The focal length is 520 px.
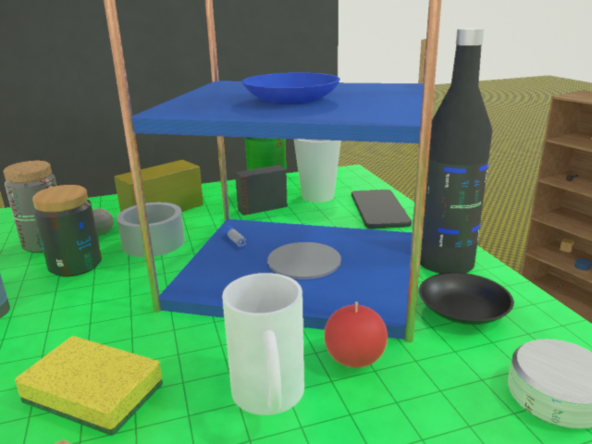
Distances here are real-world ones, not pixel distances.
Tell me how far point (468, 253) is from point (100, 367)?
457mm

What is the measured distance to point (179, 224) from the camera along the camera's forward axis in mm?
764

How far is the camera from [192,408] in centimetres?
46.8

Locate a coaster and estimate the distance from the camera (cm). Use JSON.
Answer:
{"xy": [304, 260], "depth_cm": 68.2}

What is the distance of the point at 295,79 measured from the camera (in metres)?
0.627

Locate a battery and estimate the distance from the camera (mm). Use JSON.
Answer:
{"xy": [235, 236], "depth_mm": 735}

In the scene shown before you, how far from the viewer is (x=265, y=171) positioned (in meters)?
0.868

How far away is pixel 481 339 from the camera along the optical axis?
1.804ft

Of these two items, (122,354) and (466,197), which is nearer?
(122,354)

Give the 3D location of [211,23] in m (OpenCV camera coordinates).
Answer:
(-0.116, -0.271, 0.704)

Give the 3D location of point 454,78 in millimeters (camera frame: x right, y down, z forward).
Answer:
(186, -169, 606)

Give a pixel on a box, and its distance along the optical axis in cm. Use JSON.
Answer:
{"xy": [164, 186], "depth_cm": 85.9}

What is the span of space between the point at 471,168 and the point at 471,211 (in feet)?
0.186

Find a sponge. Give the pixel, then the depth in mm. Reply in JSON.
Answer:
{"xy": [91, 384], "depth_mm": 459}

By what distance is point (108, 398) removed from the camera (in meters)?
0.443

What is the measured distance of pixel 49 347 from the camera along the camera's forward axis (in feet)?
1.823

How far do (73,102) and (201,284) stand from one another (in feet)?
2.021

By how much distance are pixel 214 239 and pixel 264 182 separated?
158mm

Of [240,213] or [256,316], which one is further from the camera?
[240,213]

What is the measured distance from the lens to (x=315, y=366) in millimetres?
516

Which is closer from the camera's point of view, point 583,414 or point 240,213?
point 583,414
